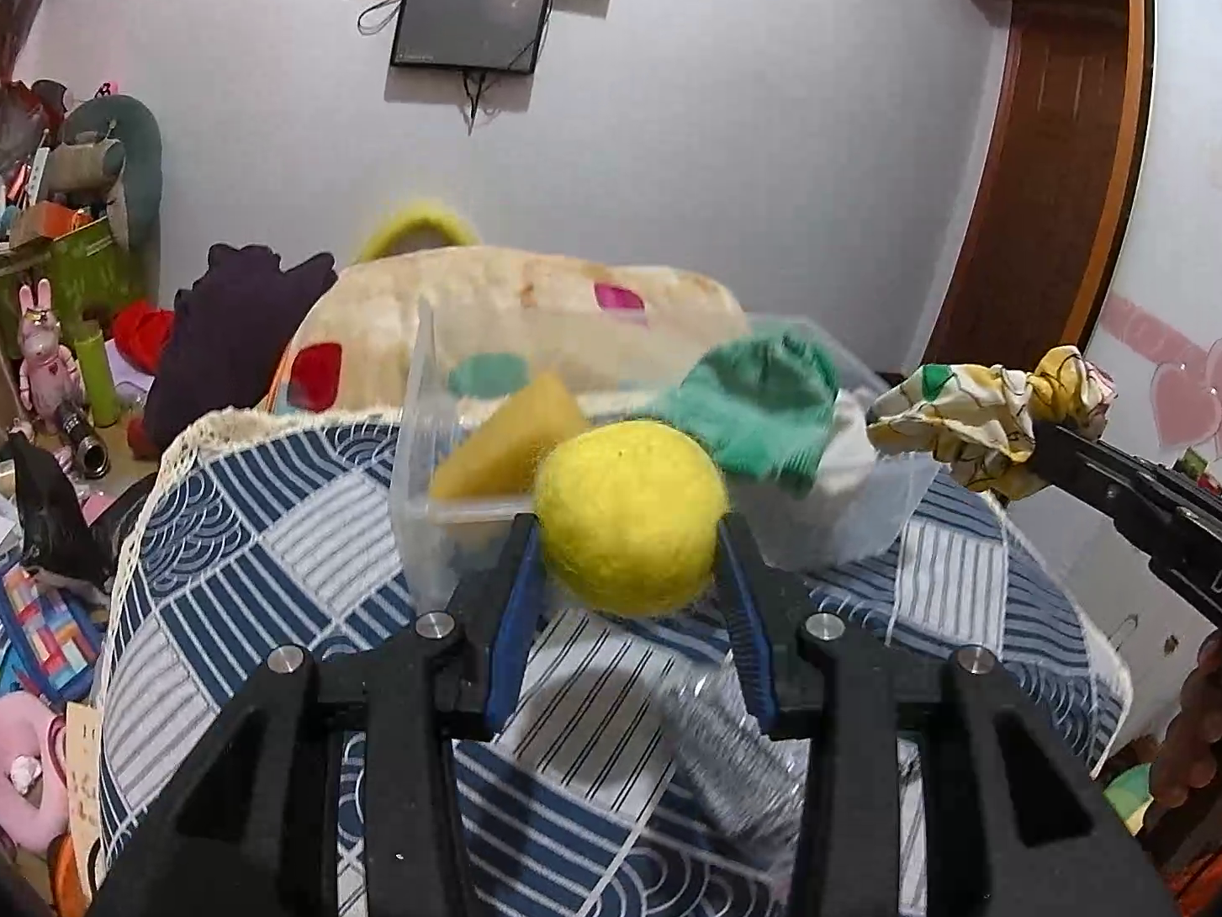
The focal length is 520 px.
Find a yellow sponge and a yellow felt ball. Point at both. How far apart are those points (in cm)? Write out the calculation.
Yellow sponge: at (498, 459), depth ≈ 17.4 cm
Yellow felt ball: at (629, 501), depth ≈ 10.8 cm
Gap in the image plane ≈ 4.6 cm
Depth gap = 17.4 − 10.8 = 6.6 cm
Distance = √(gap in the image plane² + depth gap²) = √(4.6² + 6.6²) = 8.0 cm
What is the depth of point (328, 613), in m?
0.181
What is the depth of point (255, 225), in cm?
115.5
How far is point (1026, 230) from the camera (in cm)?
154.8
